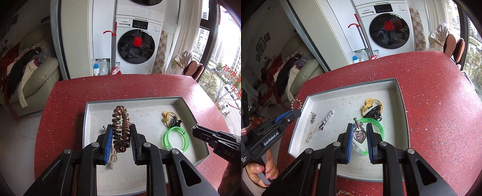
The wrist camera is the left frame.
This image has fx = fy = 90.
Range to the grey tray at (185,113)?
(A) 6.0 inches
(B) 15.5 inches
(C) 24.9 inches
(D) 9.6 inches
(D) 9.6 inches
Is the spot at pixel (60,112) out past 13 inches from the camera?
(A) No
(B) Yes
(A) No
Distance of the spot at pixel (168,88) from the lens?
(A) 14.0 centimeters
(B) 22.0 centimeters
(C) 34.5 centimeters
(C) 34.5 centimeters
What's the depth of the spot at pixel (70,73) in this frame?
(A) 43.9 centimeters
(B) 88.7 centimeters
(B) 88.7 centimeters
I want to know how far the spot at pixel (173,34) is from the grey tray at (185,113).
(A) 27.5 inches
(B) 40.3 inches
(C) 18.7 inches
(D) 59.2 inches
(D) 59.2 inches
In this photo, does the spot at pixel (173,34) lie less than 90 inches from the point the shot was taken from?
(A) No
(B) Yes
(B) Yes
